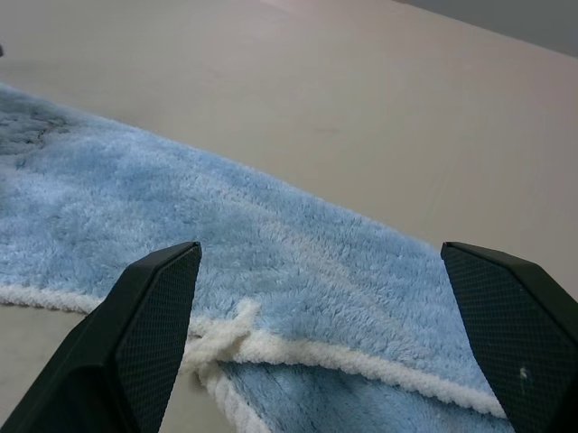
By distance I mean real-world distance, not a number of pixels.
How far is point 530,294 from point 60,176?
219 mm

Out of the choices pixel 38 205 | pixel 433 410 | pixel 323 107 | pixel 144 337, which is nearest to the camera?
pixel 144 337

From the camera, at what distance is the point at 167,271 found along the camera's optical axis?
0.255ft

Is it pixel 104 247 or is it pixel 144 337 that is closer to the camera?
pixel 144 337

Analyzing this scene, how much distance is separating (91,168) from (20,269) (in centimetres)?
6.4

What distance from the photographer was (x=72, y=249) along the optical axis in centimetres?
16.8

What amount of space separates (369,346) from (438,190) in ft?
0.386

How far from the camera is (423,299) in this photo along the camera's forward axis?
0.516 feet

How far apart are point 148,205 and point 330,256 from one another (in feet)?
0.316

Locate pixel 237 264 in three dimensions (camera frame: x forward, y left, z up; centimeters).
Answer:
(16.3, 2.2, -2.2)

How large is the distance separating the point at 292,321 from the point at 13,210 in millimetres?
156

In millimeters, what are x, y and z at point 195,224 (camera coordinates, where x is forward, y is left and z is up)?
(177, 44, -4)

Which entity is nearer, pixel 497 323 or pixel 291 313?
pixel 497 323

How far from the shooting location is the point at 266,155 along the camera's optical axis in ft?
0.752

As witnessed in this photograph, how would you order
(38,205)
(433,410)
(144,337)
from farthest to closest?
(38,205), (433,410), (144,337)

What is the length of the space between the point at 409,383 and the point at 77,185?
188mm

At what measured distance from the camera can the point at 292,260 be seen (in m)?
0.165

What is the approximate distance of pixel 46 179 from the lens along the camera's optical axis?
0.196m

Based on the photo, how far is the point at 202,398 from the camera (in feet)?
0.423

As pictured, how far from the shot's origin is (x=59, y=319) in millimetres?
151

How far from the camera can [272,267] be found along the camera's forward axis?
162mm

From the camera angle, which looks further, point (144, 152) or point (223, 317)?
point (144, 152)

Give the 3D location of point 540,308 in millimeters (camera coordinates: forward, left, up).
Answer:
(64, -47, -17)
